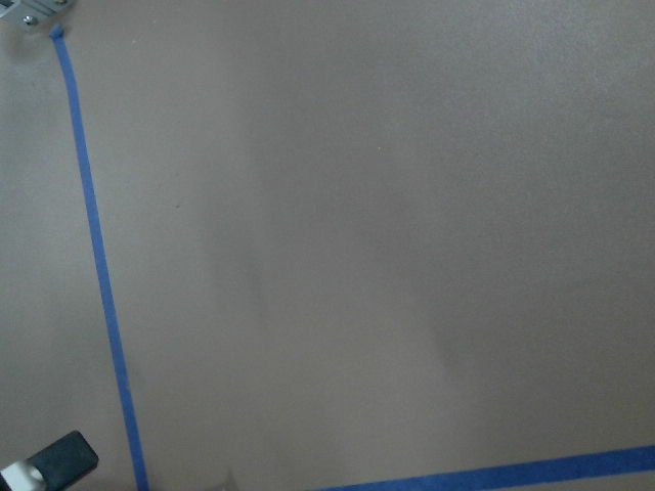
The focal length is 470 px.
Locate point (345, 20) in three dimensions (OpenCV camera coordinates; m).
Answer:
(0.010, -0.128, 0.270)

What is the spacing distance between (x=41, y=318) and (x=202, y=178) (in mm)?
173

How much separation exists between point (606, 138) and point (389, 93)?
0.354 ft

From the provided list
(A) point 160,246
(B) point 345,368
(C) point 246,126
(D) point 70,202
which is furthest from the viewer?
(D) point 70,202

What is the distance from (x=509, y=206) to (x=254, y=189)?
0.145 metres

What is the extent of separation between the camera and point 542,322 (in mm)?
219

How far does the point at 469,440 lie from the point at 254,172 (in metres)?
0.189

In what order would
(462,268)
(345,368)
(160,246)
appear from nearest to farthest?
(462,268), (345,368), (160,246)

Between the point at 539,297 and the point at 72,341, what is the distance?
31.0 centimetres

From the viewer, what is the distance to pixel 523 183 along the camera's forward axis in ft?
0.743

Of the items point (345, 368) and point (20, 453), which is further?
point (20, 453)

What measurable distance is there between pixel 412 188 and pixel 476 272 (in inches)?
2.12

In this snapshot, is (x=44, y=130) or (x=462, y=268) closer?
(x=462, y=268)

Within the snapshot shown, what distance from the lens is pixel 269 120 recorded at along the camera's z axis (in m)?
0.286

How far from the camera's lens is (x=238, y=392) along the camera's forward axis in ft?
0.921

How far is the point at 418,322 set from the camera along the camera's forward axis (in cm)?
24.1

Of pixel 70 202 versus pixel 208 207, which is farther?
pixel 70 202

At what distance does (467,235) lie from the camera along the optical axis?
23.5 centimetres

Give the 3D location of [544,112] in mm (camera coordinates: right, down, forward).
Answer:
(103, -63, 225)

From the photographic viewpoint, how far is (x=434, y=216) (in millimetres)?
242

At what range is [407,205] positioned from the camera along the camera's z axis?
24.8cm

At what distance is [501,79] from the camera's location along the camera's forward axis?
9.20 inches

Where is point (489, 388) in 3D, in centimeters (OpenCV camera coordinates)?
(7.7, 6.9, 22.6)
